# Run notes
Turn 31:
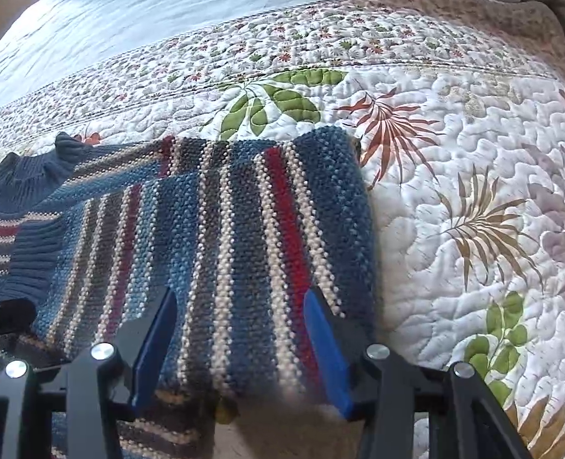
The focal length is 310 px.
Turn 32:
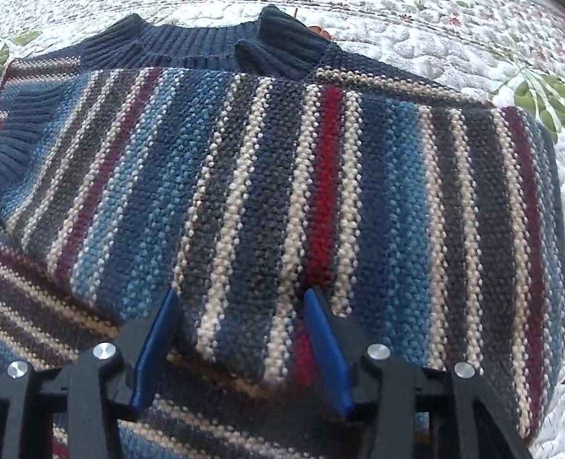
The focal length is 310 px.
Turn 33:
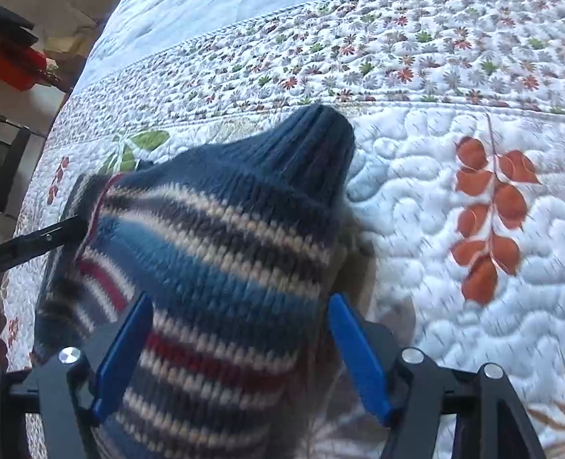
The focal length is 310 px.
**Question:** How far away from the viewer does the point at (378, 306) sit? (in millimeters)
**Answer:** about 164 millimetres

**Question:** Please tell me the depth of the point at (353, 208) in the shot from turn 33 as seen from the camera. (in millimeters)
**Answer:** about 191 millimetres

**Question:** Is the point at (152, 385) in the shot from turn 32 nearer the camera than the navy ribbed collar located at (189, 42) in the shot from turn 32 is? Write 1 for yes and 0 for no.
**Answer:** 1

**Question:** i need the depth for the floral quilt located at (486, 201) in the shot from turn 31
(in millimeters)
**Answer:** about 193 millimetres

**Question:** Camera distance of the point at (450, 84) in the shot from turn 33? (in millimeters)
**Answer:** about 177 millimetres

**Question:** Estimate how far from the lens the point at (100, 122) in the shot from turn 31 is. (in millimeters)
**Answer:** about 299 millimetres

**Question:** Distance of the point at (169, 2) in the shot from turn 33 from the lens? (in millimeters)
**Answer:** about 482 millimetres

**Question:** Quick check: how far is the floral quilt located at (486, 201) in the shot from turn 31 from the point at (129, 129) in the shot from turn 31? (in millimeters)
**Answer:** about 340 millimetres

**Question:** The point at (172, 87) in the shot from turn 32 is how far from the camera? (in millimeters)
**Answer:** about 157 millimetres

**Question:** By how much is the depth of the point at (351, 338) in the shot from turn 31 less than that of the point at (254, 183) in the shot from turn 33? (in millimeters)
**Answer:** 41 millimetres

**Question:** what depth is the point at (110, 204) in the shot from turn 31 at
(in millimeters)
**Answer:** about 208 millimetres

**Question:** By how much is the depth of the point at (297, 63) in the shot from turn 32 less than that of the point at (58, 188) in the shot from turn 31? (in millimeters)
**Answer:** 76 millimetres

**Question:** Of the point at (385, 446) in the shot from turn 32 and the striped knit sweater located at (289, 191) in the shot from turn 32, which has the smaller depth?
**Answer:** the point at (385, 446) in the shot from turn 32

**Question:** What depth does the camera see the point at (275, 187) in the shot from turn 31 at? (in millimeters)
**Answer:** about 183 millimetres

